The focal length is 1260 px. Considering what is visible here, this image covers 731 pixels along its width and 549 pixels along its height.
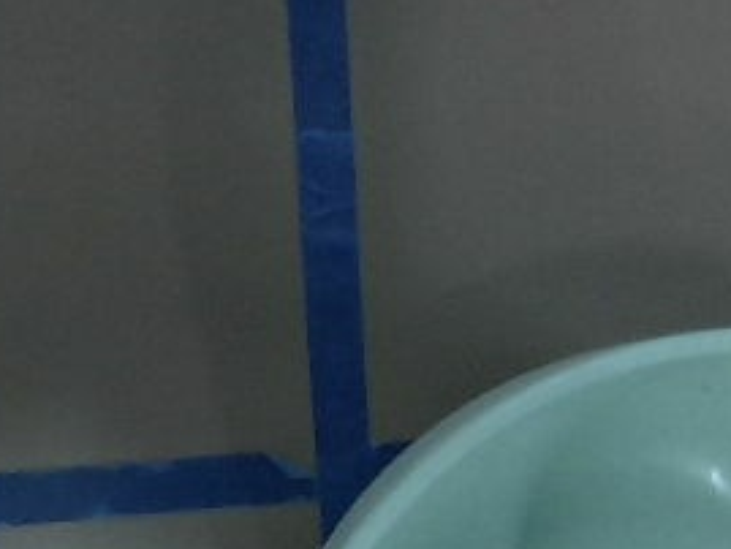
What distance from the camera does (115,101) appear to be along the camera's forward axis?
0.689 ft

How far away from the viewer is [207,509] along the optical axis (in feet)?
0.713

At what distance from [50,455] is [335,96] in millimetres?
78

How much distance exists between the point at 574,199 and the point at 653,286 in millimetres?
21

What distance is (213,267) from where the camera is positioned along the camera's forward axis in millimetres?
215

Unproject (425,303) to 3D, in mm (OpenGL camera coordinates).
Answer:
(10, -5, -224)

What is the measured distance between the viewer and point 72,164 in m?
0.209

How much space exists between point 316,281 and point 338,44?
4.0cm

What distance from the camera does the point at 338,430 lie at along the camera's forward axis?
0.727 ft

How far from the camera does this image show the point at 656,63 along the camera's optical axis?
0.229 metres

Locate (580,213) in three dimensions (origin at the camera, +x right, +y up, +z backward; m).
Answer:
(0.037, 0.010, -0.228)

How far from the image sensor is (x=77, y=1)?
20.8 centimetres

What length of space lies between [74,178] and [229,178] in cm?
2.6

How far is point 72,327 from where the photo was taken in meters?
0.211

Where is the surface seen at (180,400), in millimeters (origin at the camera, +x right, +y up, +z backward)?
(-32, -22, -215)

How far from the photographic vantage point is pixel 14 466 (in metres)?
0.210

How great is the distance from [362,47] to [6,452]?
0.301 ft

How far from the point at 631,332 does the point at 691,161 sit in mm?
31
